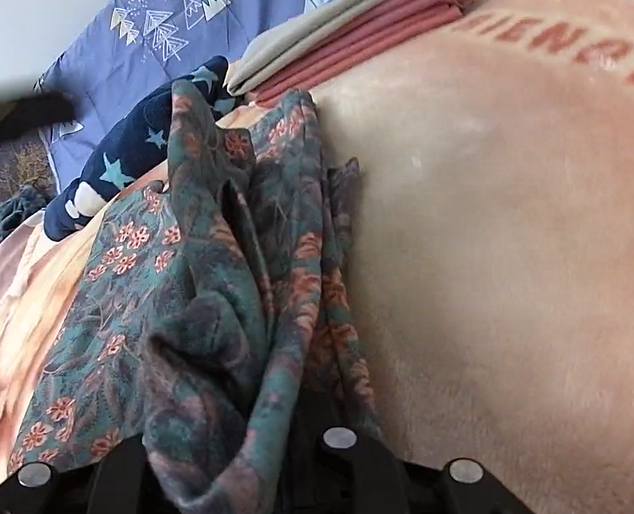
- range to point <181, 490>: 0.07 metres.
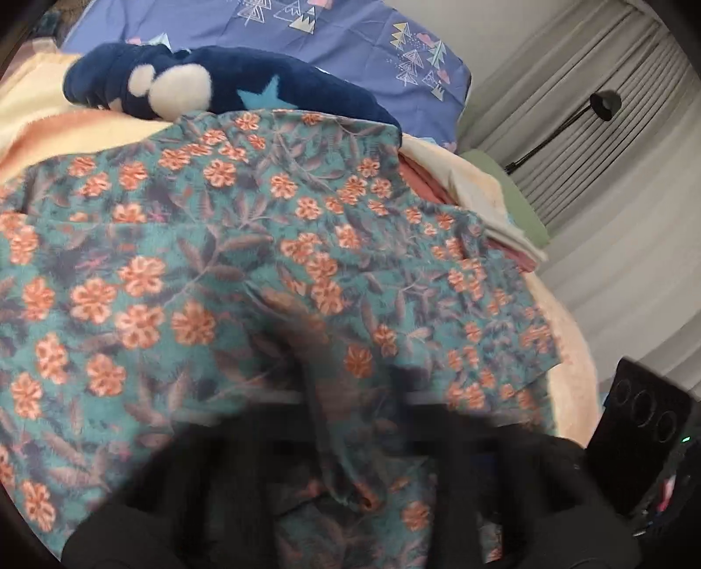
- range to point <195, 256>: 0.11 metres.
